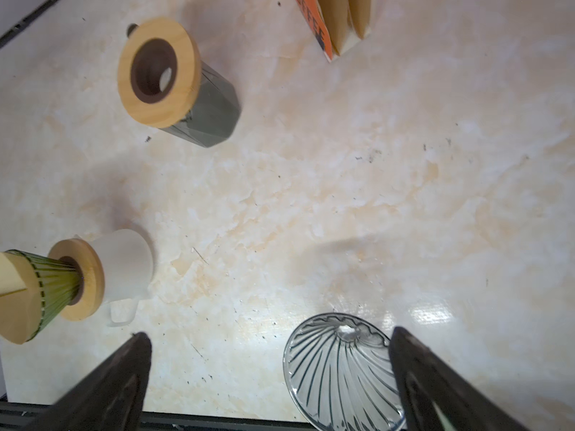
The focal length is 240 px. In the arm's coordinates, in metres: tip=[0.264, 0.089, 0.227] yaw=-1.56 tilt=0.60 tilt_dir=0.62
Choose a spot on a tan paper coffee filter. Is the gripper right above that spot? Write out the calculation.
Tan paper coffee filter: pixel (31, 284)
Where the gripper would land: (330, 250)
Offset right in the picture ≈ -0.278 m
Offset up in the picture ≈ -0.024 m
Picture right, in the arm's axes = (cos(yaw), sin(yaw)) = (cos(-1.56), sin(-1.56)) = (0.011, -1.000)
Picture up, in the arm's axes = (-sin(yaw), cos(yaw)) = (1.000, 0.011)
Move = offset right × picture right + offset up × picture up = -0.278 × (0.011, -1.000) + (-0.024) × (1.000, 0.011) = (-0.027, 0.278) m
New position = tip + move = (0.264, 0.089) + (-0.027, 0.278) = (0.237, 0.367) m
Length of the move = √((-0.027)² + 0.278²) = 0.279 m
Lined up (within 0.02 m)? 0.279 ≥ 0.02, so no
